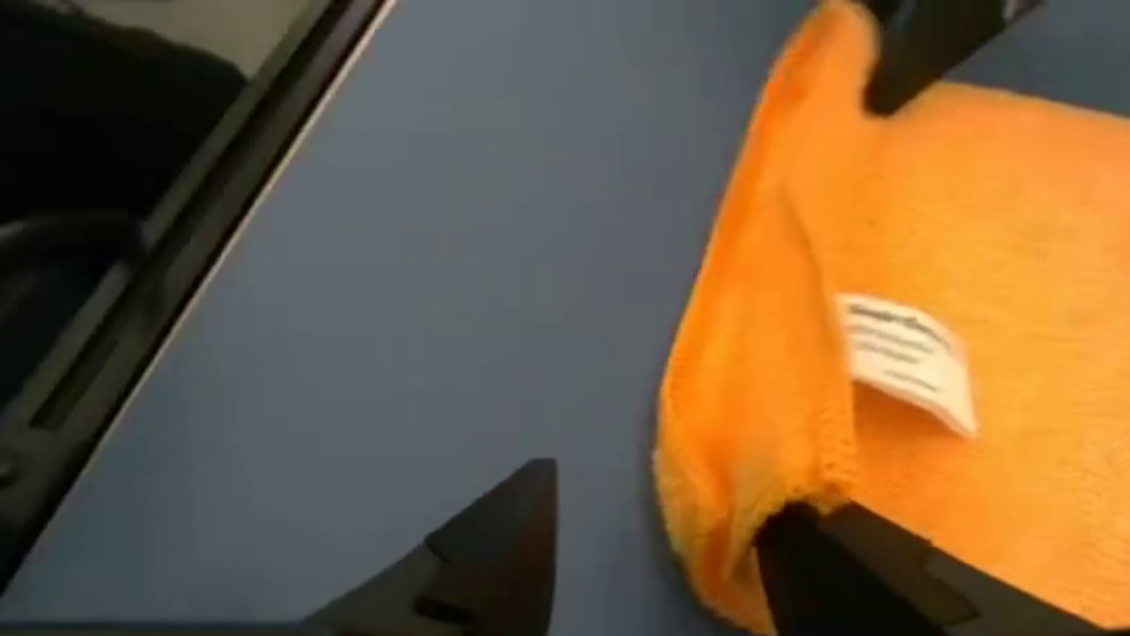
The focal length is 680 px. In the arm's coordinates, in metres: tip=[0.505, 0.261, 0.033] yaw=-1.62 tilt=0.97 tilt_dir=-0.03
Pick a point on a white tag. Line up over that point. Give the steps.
White tag: at (905, 353)
Spot straight below the gripper: (649, 533)
Gap right in the picture ≈ 0.051 m
Gap up in the picture ≈ 0.032 m
Picture right, in the arm's axes = (cos(yaw), sin(yaw)) = (cos(-1.62), sin(-1.62)) = (-0.049, -0.999)
Picture up, in the arm's axes = (-sin(yaw), cos(yaw)) = (0.999, -0.049)
Move = gap right * picture right + gap up * picture up = 0.051 * (-0.049, -0.999) + 0.032 * (0.999, -0.049) = (0.029, -0.053) m
New position = tip + move = (0.505, 0.261) + (0.029, -0.053) = (0.534, 0.208) m
Length of the move = sqrt(0.029^2 + (-0.053)^2) = 0.060 m
Lined up before moving (within 0.02 m)? 0.060 >= 0.02, so no
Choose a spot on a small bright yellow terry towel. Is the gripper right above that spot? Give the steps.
Small bright yellow terry towel: at (1021, 214)
Spot straight below the gripper: (649, 533)
Gap right in the picture ≈ 0.097 m
Gap up in the picture ≈ 0.083 m
Picture right, in the arm's axes = (cos(yaw), sin(yaw)) = (cos(-1.62), sin(-1.62)) = (-0.049, -0.999)
Picture up, in the arm's axes = (-sin(yaw), cos(yaw)) = (0.999, -0.049)
Move = gap right * picture right + gap up * picture up = 0.097 * (-0.049, -0.999) + 0.083 * (0.999, -0.049) = (0.078, -0.101) m
New position = tip + move = (0.505, 0.261) + (0.078, -0.101) = (0.583, 0.160) m
Length of the move = sqrt(0.078^2 + (-0.101)^2) = 0.128 m
Lined up (within 0.02 m)? 0.128 >= 0.02, so no
